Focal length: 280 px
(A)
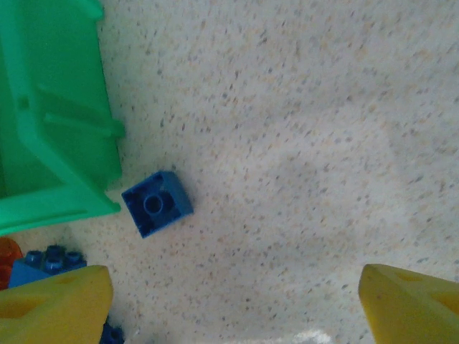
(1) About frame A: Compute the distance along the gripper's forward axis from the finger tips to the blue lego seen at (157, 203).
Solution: 0.083 metres
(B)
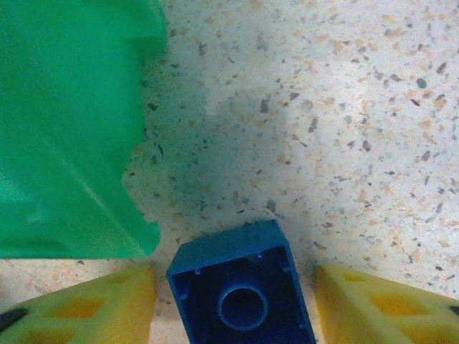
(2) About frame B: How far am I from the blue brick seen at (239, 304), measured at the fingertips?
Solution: 0.016 metres
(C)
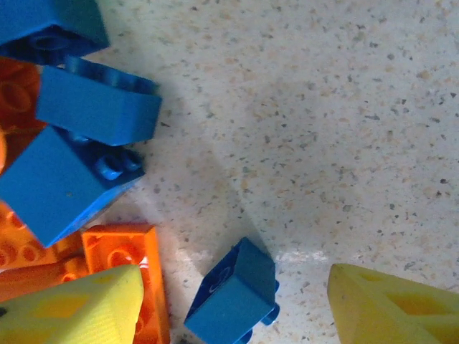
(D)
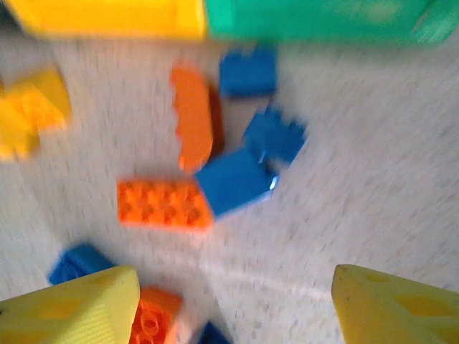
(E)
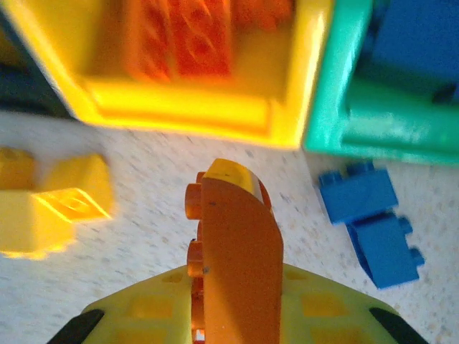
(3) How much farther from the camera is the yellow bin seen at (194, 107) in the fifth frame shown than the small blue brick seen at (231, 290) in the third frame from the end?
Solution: 0.033 metres
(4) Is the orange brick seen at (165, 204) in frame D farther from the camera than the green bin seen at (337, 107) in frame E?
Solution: yes
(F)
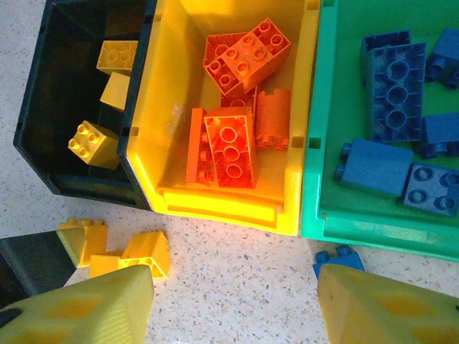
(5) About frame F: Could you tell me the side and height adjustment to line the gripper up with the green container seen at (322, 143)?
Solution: 0.050 metres right, then 0.018 metres up
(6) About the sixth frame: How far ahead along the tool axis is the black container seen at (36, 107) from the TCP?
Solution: 0.177 metres
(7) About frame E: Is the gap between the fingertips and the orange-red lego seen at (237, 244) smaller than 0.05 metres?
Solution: yes
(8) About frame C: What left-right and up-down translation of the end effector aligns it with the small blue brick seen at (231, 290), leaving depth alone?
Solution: 0.001 metres left, then 0.009 metres down
